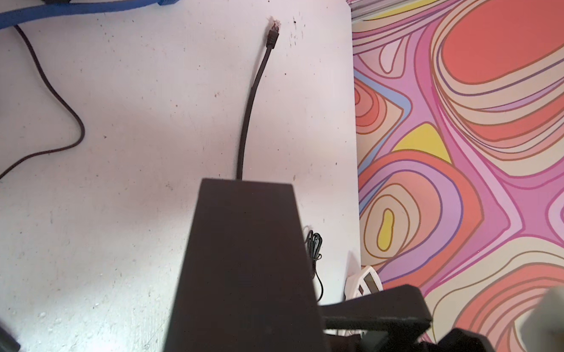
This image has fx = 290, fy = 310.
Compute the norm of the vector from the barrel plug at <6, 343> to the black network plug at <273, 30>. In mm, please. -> The distance of the barrel plug at <6, 343> from the black network plug at <273, 30> is about 376mm.
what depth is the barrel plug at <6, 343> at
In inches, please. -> In camera coordinates, the barrel plug at <6, 343> has a depth of 5.3in.
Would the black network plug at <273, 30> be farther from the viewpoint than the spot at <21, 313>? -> Yep.
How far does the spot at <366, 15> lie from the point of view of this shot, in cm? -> Along the camera's viewing axis, the spot at <366, 15> is 75.4cm out.
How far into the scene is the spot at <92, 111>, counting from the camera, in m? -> From where the picture was taken, the spot at <92, 111> is about 0.175m away.
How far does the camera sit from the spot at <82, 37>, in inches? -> The spot at <82, 37> sits 6.6in from the camera.
